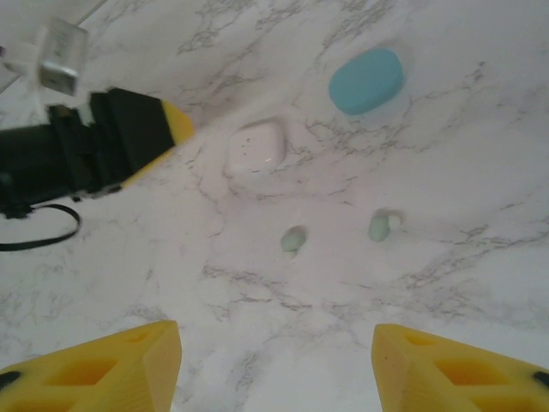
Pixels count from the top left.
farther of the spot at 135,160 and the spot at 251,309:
spot at 251,309
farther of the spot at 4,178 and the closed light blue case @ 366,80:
closed light blue case @ 366,80
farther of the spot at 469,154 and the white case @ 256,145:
white case @ 256,145
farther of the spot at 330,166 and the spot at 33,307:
spot at 33,307
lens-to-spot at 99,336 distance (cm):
42.2
